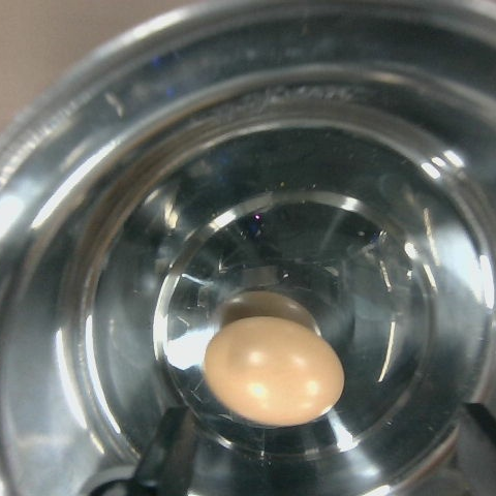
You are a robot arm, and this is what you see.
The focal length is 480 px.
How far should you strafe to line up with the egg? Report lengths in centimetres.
Left 1.8 centimeters.
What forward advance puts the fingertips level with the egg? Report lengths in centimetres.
About 3.0 centimeters.
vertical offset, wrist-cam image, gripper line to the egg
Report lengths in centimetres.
Up 0.6 centimeters.
